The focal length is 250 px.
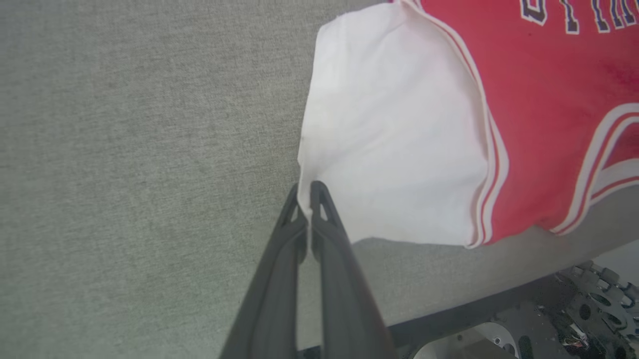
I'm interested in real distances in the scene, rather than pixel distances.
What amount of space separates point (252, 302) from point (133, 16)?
0.576ft

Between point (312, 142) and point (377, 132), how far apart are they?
38 millimetres

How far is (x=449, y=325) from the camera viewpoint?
36.8 cm

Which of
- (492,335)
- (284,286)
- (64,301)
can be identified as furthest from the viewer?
(492,335)

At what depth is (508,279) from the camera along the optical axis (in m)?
0.173

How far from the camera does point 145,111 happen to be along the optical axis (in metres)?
0.134

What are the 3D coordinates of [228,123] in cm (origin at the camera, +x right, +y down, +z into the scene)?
(-5.1, -2.7, 13.9)

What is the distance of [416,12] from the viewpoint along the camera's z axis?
0.146m

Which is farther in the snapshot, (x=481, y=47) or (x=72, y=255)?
(x=481, y=47)

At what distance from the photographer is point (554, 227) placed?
0.159m

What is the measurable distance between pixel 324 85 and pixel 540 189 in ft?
0.509

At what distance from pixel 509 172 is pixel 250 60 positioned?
0.171m

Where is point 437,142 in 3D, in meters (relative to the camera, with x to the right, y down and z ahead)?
(0.070, -0.017, 0.144)

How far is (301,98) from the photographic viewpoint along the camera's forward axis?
14.5 centimetres

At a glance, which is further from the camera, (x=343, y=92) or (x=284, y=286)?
(x=343, y=92)

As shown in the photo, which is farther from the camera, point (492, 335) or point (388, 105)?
point (492, 335)

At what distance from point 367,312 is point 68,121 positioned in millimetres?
179

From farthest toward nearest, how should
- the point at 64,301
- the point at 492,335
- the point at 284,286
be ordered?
the point at 492,335, the point at 64,301, the point at 284,286

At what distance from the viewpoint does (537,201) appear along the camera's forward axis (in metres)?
0.155

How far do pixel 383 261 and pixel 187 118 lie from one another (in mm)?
143

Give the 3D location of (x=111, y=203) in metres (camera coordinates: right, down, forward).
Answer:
(-0.113, 0.018, 0.130)

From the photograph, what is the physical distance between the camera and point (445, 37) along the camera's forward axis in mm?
148

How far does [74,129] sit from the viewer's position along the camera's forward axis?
5.10 inches
